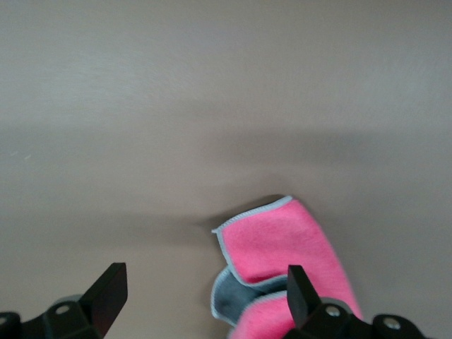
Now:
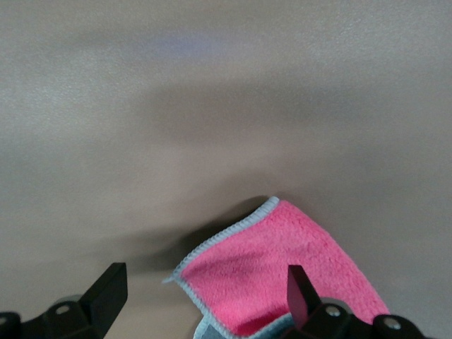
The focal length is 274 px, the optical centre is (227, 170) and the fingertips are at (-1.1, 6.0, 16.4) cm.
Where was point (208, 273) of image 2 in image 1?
[237, 236]
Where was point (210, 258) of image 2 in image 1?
[241, 226]
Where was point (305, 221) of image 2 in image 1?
[306, 214]
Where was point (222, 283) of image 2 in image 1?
[245, 246]
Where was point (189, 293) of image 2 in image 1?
[222, 247]
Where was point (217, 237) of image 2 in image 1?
[250, 212]
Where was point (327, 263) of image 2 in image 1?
[315, 246]
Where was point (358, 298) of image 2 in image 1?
[331, 273]
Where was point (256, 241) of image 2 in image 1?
[273, 221]
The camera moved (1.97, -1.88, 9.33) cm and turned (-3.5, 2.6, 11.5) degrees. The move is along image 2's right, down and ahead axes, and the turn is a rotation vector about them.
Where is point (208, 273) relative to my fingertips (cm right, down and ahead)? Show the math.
Same point in image 1: (237, 236)
Lens distortion: small
Corrected for the turn = (237, 236) rotated by (3.5, -2.6, -11.5) degrees = (236, 217)
Parallax in y = 217 - 273 = -56 px
Pixels from centre = 217 - 170 = 47 px
Depth = (focal length · move down - pixels from centre · move ahead) / parallax = (274 · (-1.88) - 47 · 9.33) / (-56) = (-515.12 - 438.51) / (-56) = -953.63 / (-56) = 17.0 cm
Right of the camera = (x - centre x) · depth / focal length = (208 - 227) · 17.0 / 274 = -1.2 cm
Down from the camera = (y - centre y) · depth / focal length = (273 - 170) · 17.0 / 274 = 6.4 cm
Offset = (right, down, depth) - fingertips = (-1.2, 6.4, 17.0) - (-1.1, 6.0, 16.4) = (-0.1, 0.4, 0.6) cm
Would closing now pinch that exact spot? maybe
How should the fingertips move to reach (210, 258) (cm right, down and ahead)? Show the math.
Same point in image 1: (241, 226)
Lens distortion: small
Corrected for the turn = (241, 226) rotated by (3.5, -2.6, -11.5) degrees = (238, 206)
Parallax in y = 206 - 258 = -52 px
Pixels from centre = 206 - 170 = 36 px
Depth = (focal length · move down - pixels from centre · move ahead) / parallax = (274 · (-1.88) - 36 · 9.33) / (-52) = (-515.12 - 335.88) / (-52) = -851 / (-52) = 16.4 cm
Right of the camera = (x - centre x) · depth / focal length = (210 - 227) · 16.4 / 274 = -1.0 cm
Down from the camera = (y - centre y) · depth / focal length = (258 - 170) · 16.4 / 274 = 5.3 cm
Offset = (right, down, depth) - fingertips = (-1.0, 5.3, 16.4) - (-1.1, 6.0, 16.4) = (0.1, -0.7, 0.0) cm
Would closing now pinch that exact spot? yes
